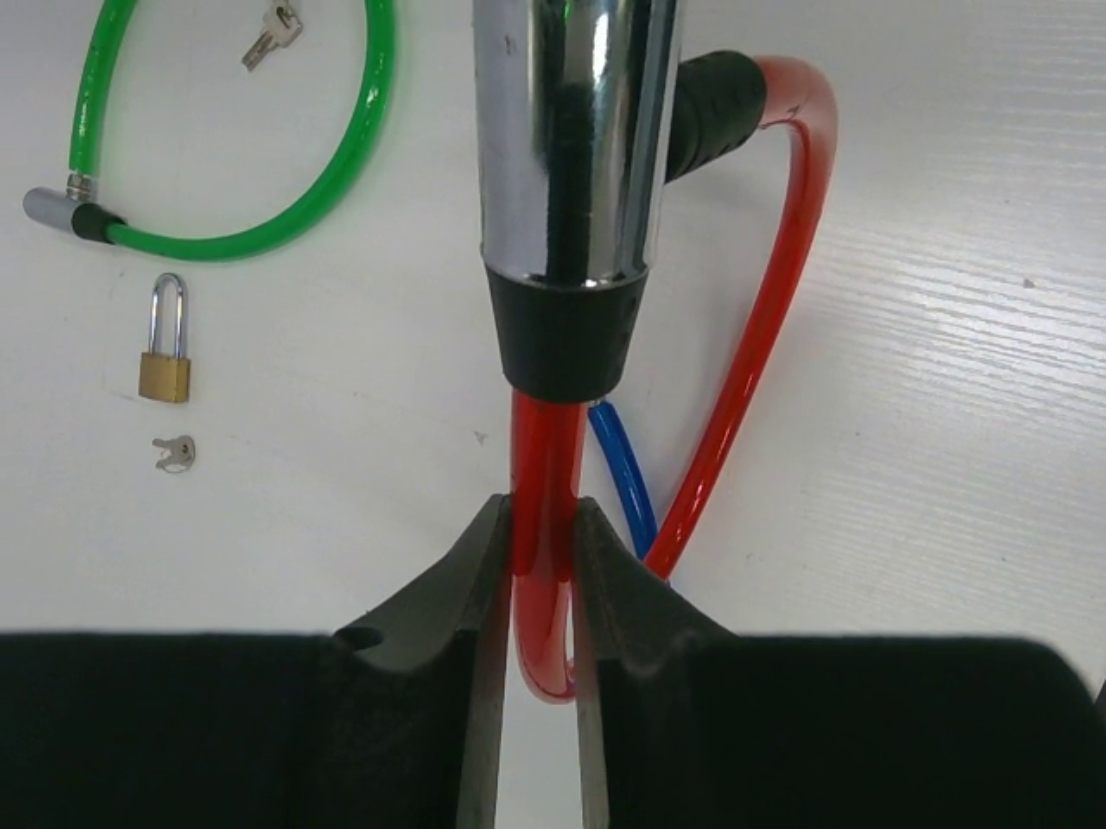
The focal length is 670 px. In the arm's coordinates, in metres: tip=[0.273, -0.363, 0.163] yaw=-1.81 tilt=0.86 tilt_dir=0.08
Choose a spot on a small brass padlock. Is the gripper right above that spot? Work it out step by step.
Small brass padlock: pixel (163, 375)
Going straight down, the gripper lands at: (666, 442)
Offset right in the picture ≈ -0.288 m
Offset up in the picture ≈ 0.028 m
Picture right, in the arm's axes = (cos(yaw), sin(yaw)) = (cos(-1.81), sin(-1.81)) = (-0.237, -0.972)
Picture up, in the arm's axes = (-sin(yaw), cos(yaw)) = (0.972, -0.237)
Move = offset right * picture right + offset up * picture up = -0.288 * (-0.237, -0.972) + 0.028 * (0.972, -0.237) = (0.095, 0.273) m
Goal = tip + move = (0.273, -0.363) + (0.095, 0.273) = (0.368, -0.090) m
Length of the move = sqrt(0.095^2 + 0.273^2) = 0.289 m
Lined up (within 0.02 m)? 0.289 >= 0.02, so no
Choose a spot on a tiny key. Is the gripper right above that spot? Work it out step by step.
Tiny key: pixel (282, 30)
Going straight down, the gripper lands at: (666, 442)
Offset right in the picture ≈ -0.194 m
Offset up in the picture ≈ 0.201 m
Picture right, in the arm's axes = (cos(yaw), sin(yaw)) = (cos(-1.81), sin(-1.81)) = (-0.237, -0.972)
Picture up, in the arm's axes = (-sin(yaw), cos(yaw)) = (0.972, -0.237)
Move = offset right * picture right + offset up * picture up = -0.194 * (-0.237, -0.972) + 0.201 * (0.972, -0.237) = (0.241, 0.141) m
Goal = tip + move = (0.273, -0.363) + (0.241, 0.141) = (0.514, -0.222) m
Length of the move = sqrt(0.241^2 + 0.141^2) = 0.279 m
Lined up (within 0.02 m)? 0.279 >= 0.02, so no
